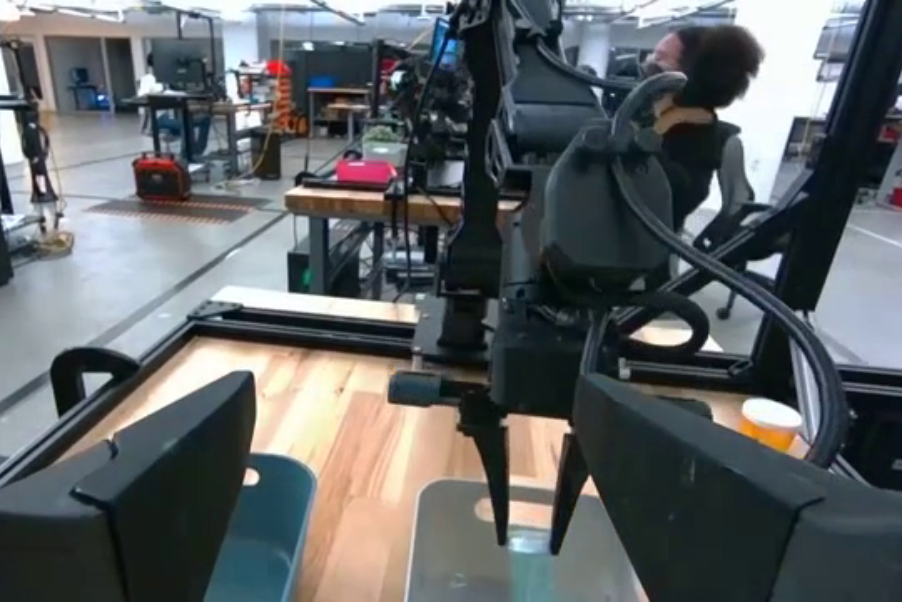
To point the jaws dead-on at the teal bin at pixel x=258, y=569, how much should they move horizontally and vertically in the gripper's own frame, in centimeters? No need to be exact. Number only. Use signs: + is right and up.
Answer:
[-10, -26]
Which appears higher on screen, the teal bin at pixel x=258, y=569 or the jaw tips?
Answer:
the jaw tips
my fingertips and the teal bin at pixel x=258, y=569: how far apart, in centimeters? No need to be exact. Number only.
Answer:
35
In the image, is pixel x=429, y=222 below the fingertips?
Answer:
no
